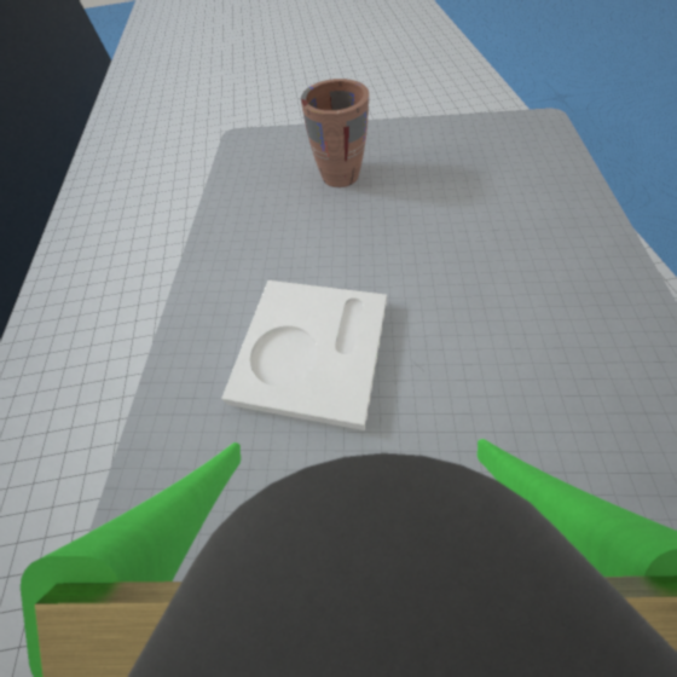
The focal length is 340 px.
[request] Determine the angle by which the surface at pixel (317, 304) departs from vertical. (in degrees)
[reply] 90
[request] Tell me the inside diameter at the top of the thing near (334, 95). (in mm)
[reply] 50
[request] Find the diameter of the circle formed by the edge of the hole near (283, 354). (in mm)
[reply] 49
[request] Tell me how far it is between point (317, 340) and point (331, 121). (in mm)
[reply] 188
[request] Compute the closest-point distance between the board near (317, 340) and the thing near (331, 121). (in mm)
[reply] 133
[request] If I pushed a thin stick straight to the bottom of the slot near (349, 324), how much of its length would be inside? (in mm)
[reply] 4
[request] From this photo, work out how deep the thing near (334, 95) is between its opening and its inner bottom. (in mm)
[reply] 75
